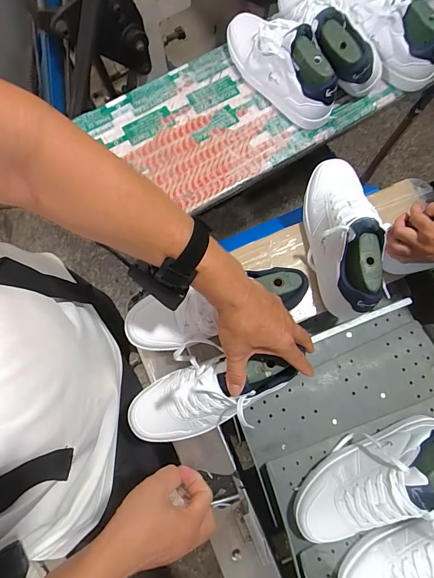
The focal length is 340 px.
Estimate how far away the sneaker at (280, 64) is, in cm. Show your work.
Edge pixels: (229, 22), (331, 112)
Actual span across the view ≈ 27.7 cm
Span in pixels = √((331 - 229)² + (112 - 22)²) = 136 px
Depth = focal length × actual span / span in pixels = 340 × 27.7 / 136 = 69.2 cm
